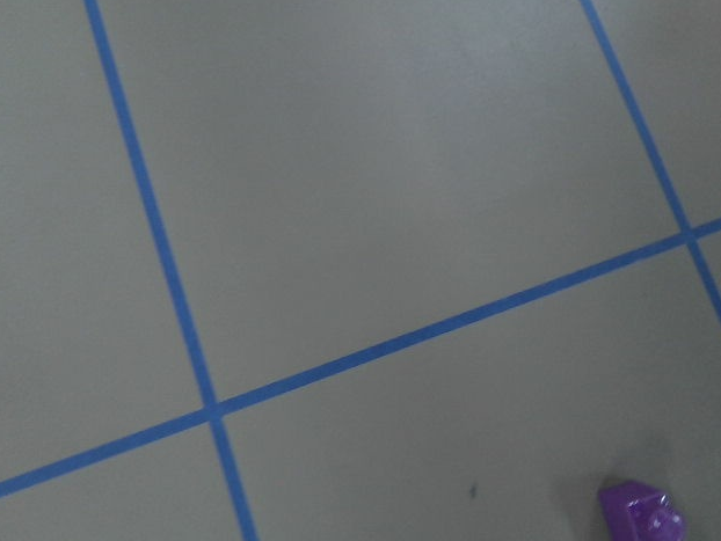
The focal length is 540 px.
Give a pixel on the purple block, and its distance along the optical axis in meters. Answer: (x=642, y=521), 0.36 metres
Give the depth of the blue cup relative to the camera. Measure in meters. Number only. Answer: No blue cup in this image.
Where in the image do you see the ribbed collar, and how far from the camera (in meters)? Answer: Not visible.
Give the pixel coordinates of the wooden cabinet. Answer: No wooden cabinet in view.
